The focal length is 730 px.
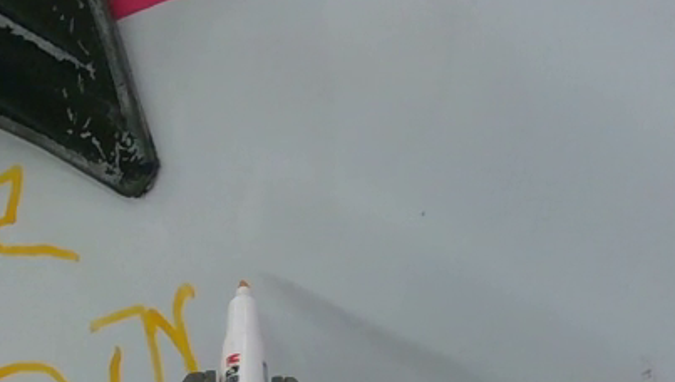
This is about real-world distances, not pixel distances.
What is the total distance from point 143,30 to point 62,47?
21 millimetres

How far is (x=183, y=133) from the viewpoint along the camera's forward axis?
0.187 metres

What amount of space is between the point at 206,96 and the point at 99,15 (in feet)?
0.108

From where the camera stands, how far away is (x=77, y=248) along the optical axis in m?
0.192

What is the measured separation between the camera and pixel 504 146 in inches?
7.71

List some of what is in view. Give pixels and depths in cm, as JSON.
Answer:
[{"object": "marker", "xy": [243, 344], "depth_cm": 14.5}, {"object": "propped whiteboard", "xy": [506, 160], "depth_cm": 19.7}]

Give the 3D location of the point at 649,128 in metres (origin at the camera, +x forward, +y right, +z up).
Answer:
(0.198, 0.079, 0.015)

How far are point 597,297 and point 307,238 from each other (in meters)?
0.082

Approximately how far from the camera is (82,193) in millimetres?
189

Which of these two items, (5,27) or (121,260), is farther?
(121,260)

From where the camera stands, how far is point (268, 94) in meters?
0.187

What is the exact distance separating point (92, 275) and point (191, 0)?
0.254ft

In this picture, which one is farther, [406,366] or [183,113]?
[406,366]

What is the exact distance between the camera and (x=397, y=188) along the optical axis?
0.196 meters

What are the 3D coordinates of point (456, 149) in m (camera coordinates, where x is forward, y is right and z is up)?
(0.195, 0.030, 0.010)

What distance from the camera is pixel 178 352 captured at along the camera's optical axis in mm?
202

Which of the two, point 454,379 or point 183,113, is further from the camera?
point 454,379

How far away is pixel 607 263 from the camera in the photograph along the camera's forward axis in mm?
206
